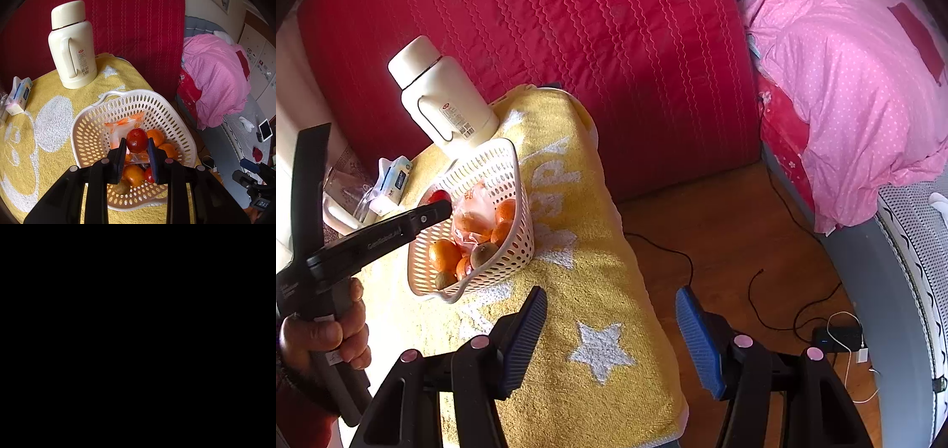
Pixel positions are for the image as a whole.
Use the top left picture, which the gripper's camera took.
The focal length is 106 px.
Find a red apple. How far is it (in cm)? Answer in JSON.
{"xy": [136, 141], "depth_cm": 11.2}
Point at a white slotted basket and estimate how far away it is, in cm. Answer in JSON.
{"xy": [90, 131], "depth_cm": 17.3}
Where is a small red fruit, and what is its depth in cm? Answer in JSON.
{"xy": [149, 175], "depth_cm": 13.6}
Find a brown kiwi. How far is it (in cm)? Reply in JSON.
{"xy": [122, 187], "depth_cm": 12.3}
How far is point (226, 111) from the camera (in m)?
0.691
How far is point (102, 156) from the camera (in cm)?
17.8
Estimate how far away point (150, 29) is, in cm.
63.0
